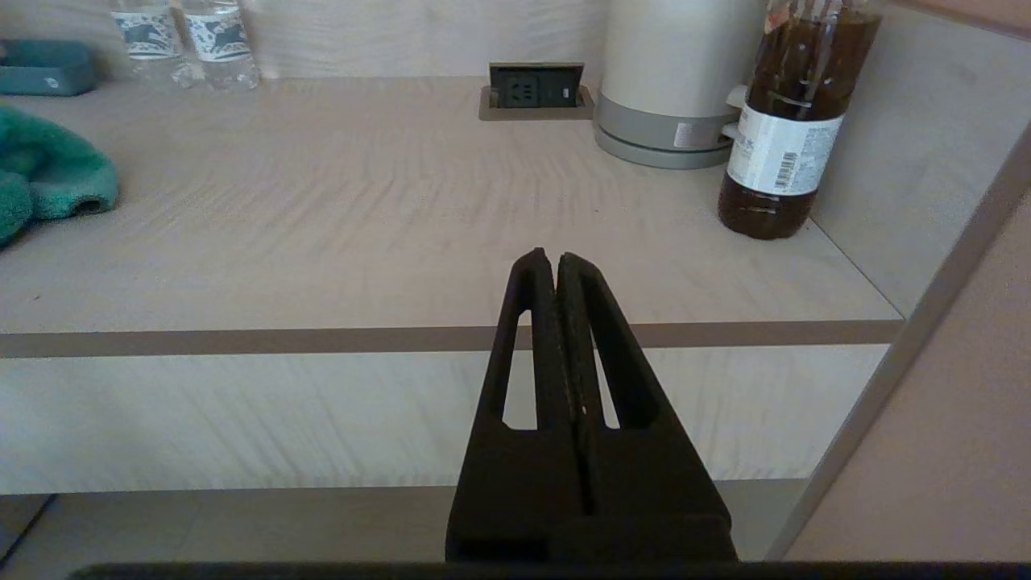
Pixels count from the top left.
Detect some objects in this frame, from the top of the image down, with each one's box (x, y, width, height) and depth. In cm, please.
- clear plastic bottle: [182, 0, 78, 90]; 61.5 cm
- brown plastic bottle: [718, 0, 165, 239]; 29.7 cm
- clear plastic bottle: [109, 0, 84, 89]; 62.7 cm
- blue plastic tray: [0, 39, 97, 57]; 65.9 cm
- black power outlet: [491, 63, 92, 45]; 60.4 cm
- teal cloth: [0, 106, 118, 139]; 42.4 cm

